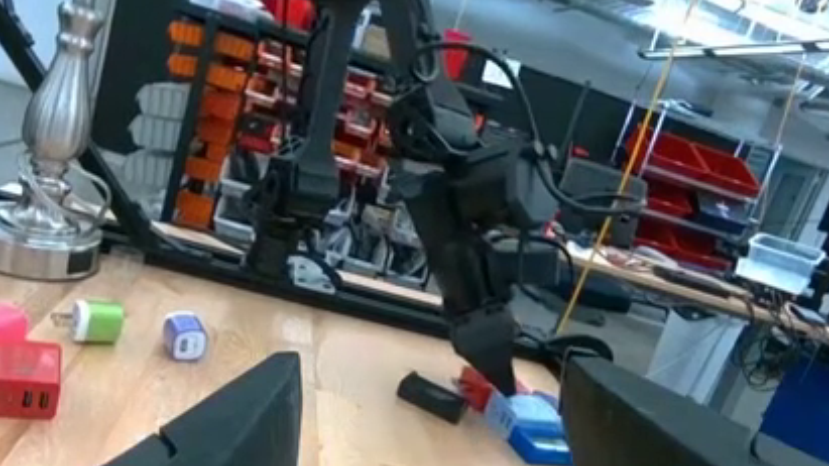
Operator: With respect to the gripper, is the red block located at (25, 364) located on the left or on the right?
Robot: left
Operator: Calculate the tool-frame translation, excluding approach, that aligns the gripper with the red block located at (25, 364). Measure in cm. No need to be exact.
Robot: left: 22 centimetres; down: 14 centimetres
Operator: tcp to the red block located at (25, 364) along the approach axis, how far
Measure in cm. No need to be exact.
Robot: 25 centimetres
